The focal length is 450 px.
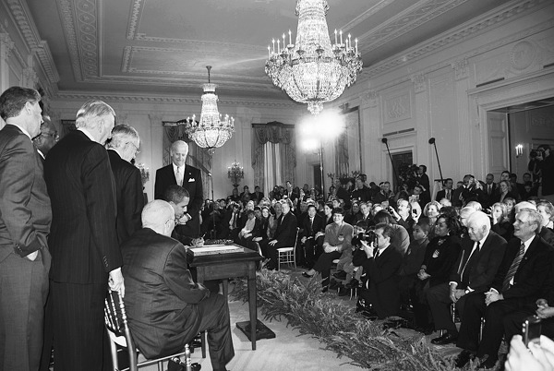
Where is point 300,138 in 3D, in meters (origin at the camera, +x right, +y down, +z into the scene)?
(0.90, -1.78, 17.31)

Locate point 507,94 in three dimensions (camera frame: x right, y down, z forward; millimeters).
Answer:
(4685, -1849, 9203)

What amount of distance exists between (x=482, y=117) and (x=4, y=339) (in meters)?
9.77

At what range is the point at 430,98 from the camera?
11031mm

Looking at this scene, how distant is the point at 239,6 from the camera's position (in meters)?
8.40

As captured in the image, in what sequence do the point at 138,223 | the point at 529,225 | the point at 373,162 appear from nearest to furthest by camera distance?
the point at 138,223 → the point at 529,225 → the point at 373,162

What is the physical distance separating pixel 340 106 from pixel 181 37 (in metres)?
6.40

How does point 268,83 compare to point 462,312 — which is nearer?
point 462,312

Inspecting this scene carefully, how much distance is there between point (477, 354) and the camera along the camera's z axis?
136 inches

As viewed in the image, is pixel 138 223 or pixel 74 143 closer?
pixel 74 143

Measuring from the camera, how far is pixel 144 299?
95.8 inches

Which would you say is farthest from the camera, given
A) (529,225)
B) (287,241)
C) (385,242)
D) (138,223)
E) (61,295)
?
(287,241)

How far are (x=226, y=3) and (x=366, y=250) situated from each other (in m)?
5.47

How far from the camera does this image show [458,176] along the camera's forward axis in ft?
33.9

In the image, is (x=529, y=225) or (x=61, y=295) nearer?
(x=61, y=295)

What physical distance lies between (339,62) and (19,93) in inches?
164

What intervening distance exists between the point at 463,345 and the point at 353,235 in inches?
130

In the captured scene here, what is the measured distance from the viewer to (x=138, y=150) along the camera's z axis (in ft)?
10.8

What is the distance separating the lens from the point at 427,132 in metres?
11.1

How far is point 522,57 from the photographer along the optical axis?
875 centimetres

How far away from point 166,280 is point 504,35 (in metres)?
9.03

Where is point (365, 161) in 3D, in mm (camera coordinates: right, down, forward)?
(2629, -702, 13492)

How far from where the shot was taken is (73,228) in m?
2.37
